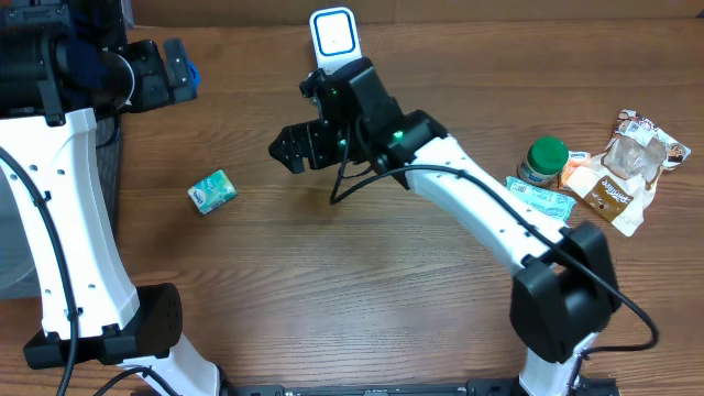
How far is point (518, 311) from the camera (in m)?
0.490
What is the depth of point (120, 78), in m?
0.470
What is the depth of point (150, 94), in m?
0.522
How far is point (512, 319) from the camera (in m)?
0.519
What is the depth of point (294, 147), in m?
0.697
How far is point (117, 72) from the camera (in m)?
0.464
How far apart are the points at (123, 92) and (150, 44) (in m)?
0.066
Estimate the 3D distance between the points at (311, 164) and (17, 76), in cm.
40.0
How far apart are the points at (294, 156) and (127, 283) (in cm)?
31.8
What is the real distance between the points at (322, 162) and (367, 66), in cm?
16.5
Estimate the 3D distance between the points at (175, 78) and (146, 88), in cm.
3.3
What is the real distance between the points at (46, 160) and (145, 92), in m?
0.182
